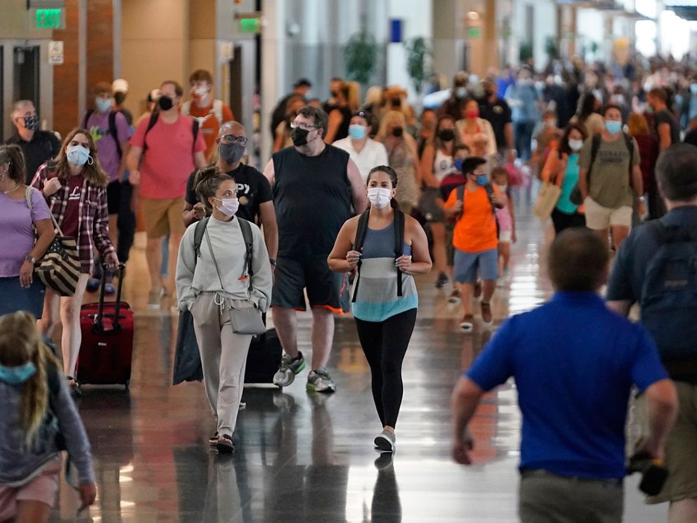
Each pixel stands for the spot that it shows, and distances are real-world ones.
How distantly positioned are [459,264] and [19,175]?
8.25 m

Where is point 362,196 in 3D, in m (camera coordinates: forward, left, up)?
(19.36, -0.09, 0.42)

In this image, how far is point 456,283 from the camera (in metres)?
28.8

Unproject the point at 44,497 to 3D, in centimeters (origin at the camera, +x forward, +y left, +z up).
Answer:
(1063, 106, -83)

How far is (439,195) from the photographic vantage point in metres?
30.8

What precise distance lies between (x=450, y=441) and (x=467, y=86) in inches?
1349

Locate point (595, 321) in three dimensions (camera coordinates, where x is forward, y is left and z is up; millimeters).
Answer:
(8569, -701, -170)

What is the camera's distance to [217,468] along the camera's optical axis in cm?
1584

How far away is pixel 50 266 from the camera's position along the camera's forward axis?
17902 mm

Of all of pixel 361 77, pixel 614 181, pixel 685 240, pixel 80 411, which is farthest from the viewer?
pixel 361 77

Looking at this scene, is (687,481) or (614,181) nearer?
(687,481)

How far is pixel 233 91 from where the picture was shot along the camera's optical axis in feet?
170

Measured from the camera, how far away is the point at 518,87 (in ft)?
206

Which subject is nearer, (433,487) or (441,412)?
(433,487)

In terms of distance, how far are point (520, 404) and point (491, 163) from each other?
24275mm

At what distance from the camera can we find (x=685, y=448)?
415 inches

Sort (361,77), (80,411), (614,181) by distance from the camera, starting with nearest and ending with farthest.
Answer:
1. (80,411)
2. (614,181)
3. (361,77)

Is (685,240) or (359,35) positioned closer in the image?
(685,240)

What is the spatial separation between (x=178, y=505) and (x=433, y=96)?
47.4m

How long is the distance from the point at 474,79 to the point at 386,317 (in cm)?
4942

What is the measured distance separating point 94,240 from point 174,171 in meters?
7.48

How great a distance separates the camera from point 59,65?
35332 millimetres

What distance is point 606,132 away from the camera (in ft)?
93.1
